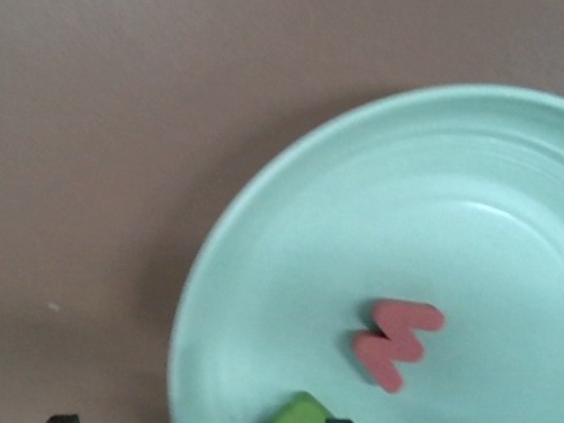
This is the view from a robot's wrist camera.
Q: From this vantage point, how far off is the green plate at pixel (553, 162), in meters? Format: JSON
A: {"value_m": 0.215}
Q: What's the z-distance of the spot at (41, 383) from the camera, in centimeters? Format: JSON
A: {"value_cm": 22.5}
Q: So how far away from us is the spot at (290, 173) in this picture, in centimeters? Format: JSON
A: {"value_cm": 19.8}
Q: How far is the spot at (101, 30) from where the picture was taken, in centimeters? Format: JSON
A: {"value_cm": 20.8}
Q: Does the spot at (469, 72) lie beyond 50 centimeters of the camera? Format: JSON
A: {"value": false}
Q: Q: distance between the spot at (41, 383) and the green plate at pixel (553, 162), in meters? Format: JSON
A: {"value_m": 0.203}
